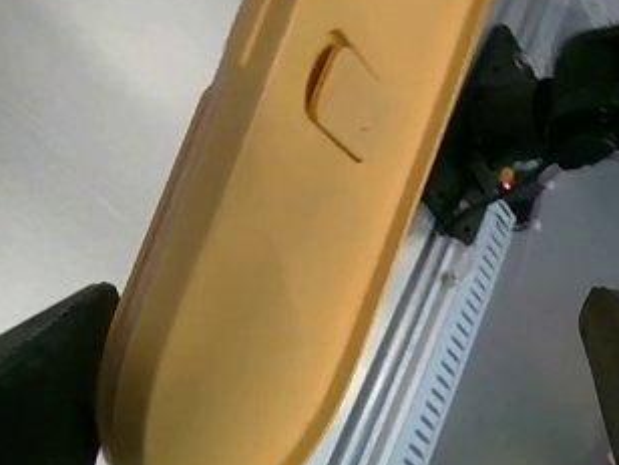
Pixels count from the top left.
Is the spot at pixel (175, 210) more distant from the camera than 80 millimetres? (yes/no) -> Yes
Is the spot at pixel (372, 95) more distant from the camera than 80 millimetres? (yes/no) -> Yes
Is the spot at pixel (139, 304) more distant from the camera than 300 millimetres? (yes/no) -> No
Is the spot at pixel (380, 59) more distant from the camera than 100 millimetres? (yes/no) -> Yes
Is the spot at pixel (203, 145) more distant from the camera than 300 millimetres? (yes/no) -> No
